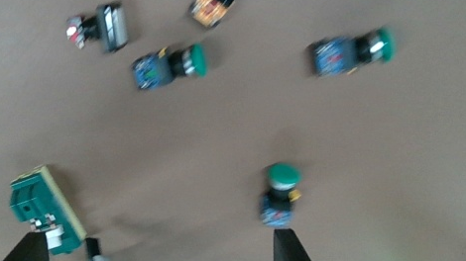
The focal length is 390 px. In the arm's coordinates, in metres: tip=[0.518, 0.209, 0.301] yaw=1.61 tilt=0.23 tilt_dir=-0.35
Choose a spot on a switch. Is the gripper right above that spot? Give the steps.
Switch: at (46, 212)
Where the gripper would land: (196, 70)
Gap right in the image: about -0.189 m
Gap up in the image: about -0.182 m
Image right, in the arm's axes = (cos(yaw), sin(yaw)) = (cos(1.61), sin(1.61)) = (-0.039, 0.999)
Image up, in the arm's axes = (-sin(yaw), cos(yaw)) = (-0.999, -0.039)
Move = gap right * image right + gap up * image up = -0.189 * (-0.039, 0.999) + (-0.182) * (-0.999, -0.039) = (0.189, -0.182) m
New position = tip + move = (0.518, 0.209) + (0.189, -0.182) = (0.707, 0.027) m
Length of the move = sqrt(0.189^2 + (-0.182)^2) = 0.262 m
Lined up (within 0.02 m)? 0.262 >= 0.02, so no
